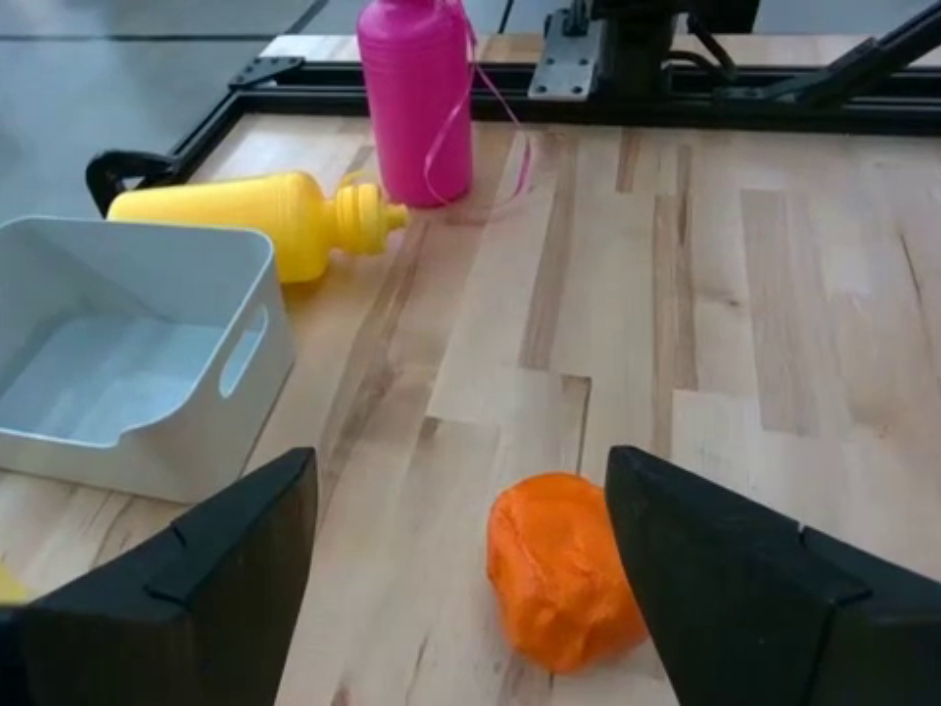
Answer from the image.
1. I need to point straight at the pink bottle near (416, 67). How much left/right, how much up/down? (Unit: inches) Reply in plain English.
In the wrist camera view, aligning the jaws with the pink bottle near (416, 67) takes a move of 0.2 inches to the left and 3.6 inches up.
2. find the forward offset of the pink bottle near (416, 67) from the fingertips along the approach axis
(Unit: inches) Reply in plain English.
In the pointing direction, the distance still to close between the jaws and the pink bottle near (416, 67) is 13.6 inches.
3. By how much, and which way, is the yellow squeeze bottle near (277, 204) off to the side of the gripper? (Unit: inches) Reply in plain English.
The side-to-side move that centers the gripper on the yellow squeeze bottle near (277, 204) is 3.7 inches to the left.
4. Looking through the wrist camera, do I go up or down to face the yellow squeeze bottle near (277, 204) head-on? Reply in plain English.
Pointing the TCP at the yellow squeeze bottle near (277, 204) means moving it in the image up.
5. How far left/right must the TCP travel to sit in line with the white rectangular plastic bin near (85, 355)? (Unit: inches) Reply in plain English.
The off-center distance of the white rectangular plastic bin near (85, 355) from the gripper centerline is 8.8 inches to the left.
